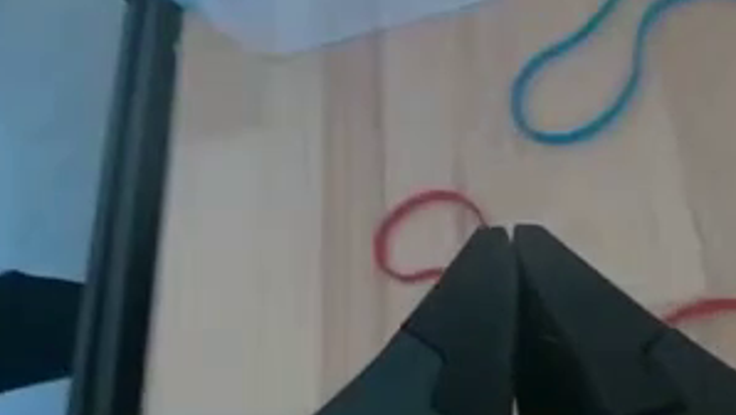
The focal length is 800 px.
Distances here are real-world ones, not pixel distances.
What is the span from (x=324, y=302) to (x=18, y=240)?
1404 mm

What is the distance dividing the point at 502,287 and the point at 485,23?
201mm

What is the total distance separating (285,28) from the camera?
0.949 ft

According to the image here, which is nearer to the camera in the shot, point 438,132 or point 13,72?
point 438,132

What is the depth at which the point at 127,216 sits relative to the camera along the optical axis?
1.026 feet

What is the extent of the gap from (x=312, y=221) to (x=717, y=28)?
14.3 centimetres

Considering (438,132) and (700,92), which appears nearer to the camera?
(700,92)

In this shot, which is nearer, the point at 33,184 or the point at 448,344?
the point at 448,344

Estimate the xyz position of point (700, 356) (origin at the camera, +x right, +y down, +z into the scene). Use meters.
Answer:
(0.029, 0.013, 0.069)

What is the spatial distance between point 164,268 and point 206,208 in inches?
1.00

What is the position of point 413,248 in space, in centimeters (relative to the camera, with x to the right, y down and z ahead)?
(1.5, 1.2, 25.2)

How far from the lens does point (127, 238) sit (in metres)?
0.308

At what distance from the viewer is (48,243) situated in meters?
1.476

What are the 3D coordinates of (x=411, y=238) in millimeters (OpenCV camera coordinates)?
(14, 9, 254)

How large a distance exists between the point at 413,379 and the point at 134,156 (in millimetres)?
273

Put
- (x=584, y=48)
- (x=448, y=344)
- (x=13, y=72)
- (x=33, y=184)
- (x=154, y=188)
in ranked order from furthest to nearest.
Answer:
1. (x=13, y=72)
2. (x=33, y=184)
3. (x=154, y=188)
4. (x=584, y=48)
5. (x=448, y=344)

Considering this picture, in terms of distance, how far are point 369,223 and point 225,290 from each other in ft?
0.183

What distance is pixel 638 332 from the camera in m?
0.074

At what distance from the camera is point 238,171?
0.297 meters

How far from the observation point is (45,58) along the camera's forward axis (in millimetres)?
1718

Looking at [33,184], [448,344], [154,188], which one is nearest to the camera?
[448,344]

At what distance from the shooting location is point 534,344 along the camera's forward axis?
88mm

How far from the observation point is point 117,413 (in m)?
0.284
